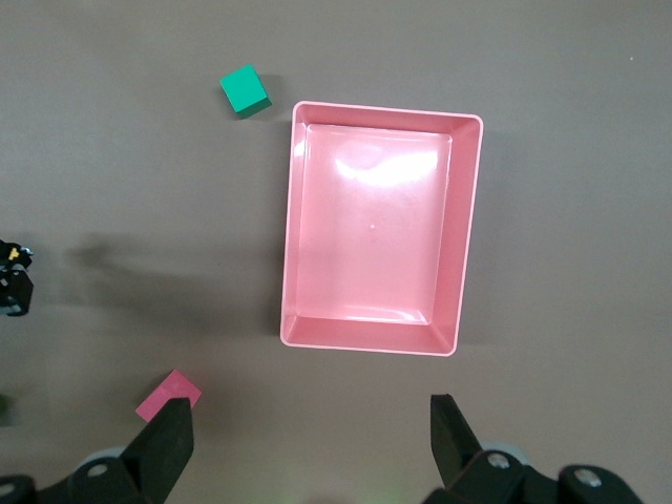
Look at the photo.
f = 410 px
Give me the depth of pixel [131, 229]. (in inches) 24.7 in
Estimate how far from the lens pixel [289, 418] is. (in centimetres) 67.9 cm
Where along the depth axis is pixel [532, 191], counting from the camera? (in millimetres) 622 mm
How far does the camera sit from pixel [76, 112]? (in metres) 0.600 m
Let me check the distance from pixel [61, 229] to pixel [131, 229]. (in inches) 4.3 in
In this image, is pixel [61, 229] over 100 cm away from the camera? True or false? false
